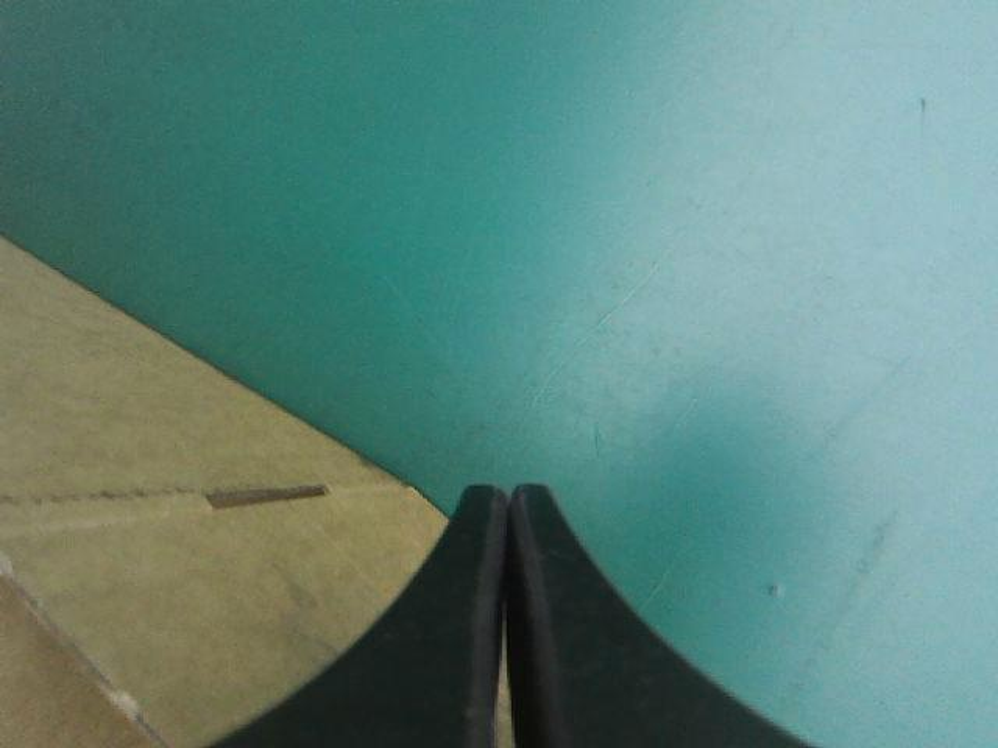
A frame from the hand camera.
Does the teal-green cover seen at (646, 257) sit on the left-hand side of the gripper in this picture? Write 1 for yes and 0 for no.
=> 0
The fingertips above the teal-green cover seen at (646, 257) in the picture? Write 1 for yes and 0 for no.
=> 0
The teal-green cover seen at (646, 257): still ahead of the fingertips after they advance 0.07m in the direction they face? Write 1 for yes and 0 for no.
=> 1
